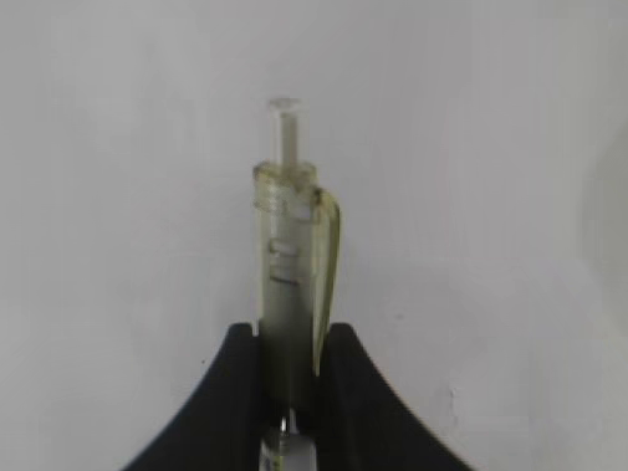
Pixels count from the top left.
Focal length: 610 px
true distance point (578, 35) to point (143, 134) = 13.5 cm
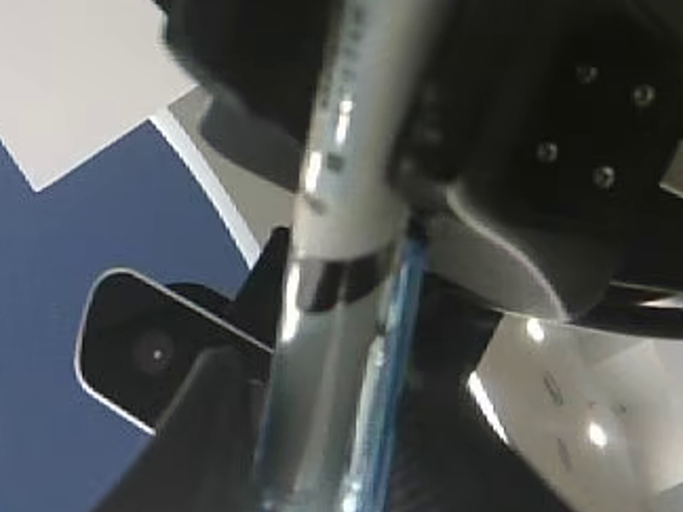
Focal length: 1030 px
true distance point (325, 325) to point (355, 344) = 0.4 cm
